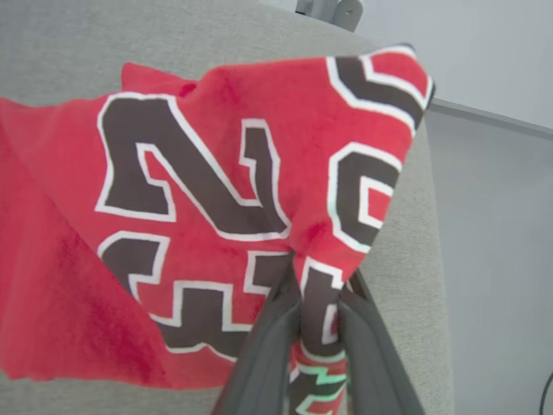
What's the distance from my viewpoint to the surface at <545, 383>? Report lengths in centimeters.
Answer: Estimated at 63.4 cm.
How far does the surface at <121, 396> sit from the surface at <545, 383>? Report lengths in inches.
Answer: About 38.4 in, straight-line.
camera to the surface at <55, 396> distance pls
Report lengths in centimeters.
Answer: 16.2 cm or so.
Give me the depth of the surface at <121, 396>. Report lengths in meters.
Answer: About 0.168 m from the camera.
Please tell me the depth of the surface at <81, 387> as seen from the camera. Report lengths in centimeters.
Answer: I'd estimate 16.5 cm.
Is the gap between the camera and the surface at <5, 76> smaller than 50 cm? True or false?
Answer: true
